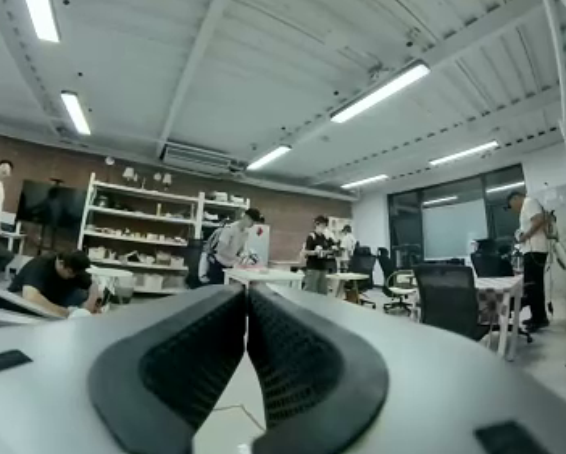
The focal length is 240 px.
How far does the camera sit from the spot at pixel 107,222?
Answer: The spot at pixel 107,222 lies at roughly 362.2 centimetres from the camera.
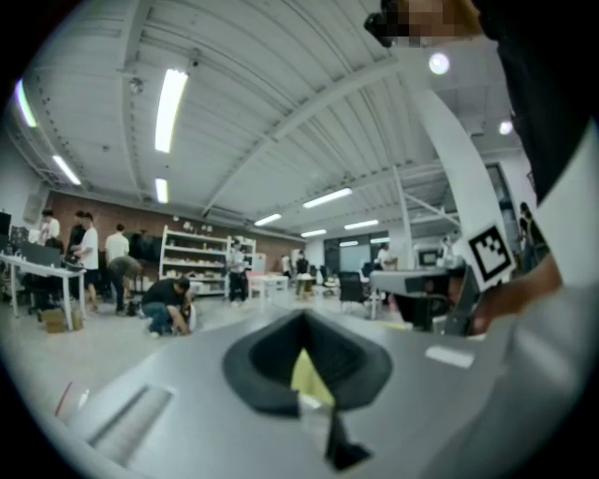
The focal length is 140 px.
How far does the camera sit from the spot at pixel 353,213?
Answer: The spot at pixel 353,213 lies at roughly 479.9 centimetres from the camera.
